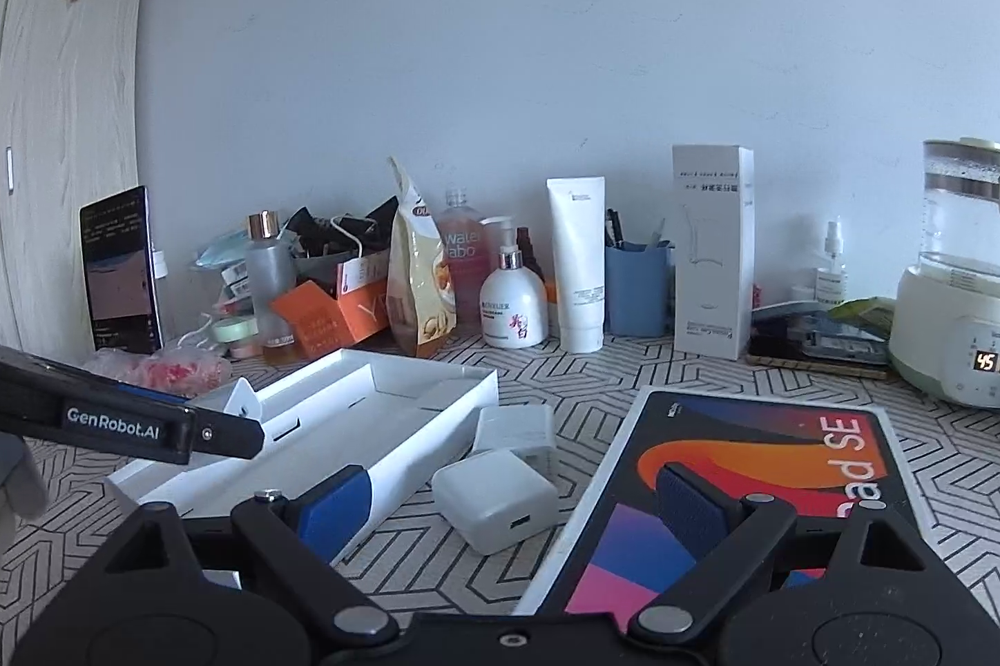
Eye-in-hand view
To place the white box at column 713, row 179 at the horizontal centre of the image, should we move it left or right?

left

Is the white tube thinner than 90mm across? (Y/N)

Y

